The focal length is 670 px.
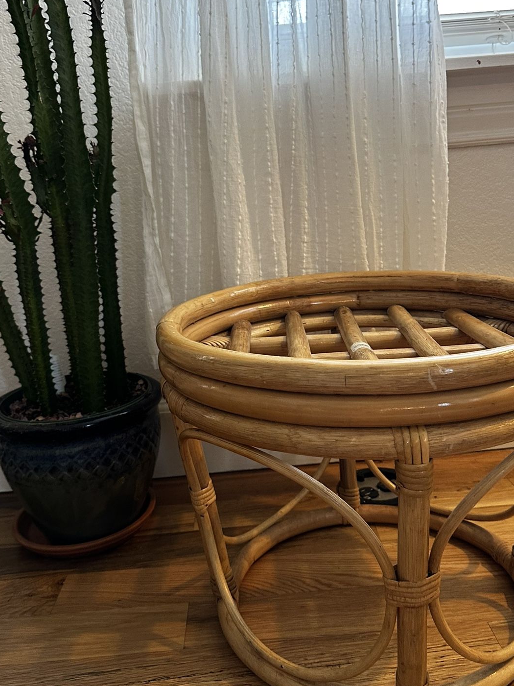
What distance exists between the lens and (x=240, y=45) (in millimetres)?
1091

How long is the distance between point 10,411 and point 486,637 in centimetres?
82

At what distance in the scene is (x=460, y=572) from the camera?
1.01m

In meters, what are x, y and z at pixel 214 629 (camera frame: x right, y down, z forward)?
(-0.06, 0.39, 0.94)

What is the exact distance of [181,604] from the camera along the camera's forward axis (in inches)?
39.2

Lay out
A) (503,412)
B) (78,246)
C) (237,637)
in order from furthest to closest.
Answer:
(78,246) → (237,637) → (503,412)

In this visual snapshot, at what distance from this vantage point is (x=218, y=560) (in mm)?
896

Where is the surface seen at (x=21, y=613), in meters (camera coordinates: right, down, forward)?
(-0.34, 0.39, 1.01)

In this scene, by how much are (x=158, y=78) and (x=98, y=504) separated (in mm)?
711

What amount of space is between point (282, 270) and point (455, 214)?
40 cm

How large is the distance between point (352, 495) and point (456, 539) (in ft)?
0.58

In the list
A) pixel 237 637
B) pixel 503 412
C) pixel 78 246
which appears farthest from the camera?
pixel 78 246

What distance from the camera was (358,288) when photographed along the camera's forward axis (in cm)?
106

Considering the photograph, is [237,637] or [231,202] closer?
[237,637]

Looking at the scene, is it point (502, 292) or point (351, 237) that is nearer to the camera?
point (502, 292)

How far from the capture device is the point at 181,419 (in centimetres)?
78

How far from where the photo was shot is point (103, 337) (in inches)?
50.8

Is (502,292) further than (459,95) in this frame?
No

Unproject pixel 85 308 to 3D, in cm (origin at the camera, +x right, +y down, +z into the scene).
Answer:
(-28, -6, 110)

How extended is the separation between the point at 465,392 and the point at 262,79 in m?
0.71

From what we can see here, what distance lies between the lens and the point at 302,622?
934 millimetres

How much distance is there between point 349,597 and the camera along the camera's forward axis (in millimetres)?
976

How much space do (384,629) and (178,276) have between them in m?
0.69
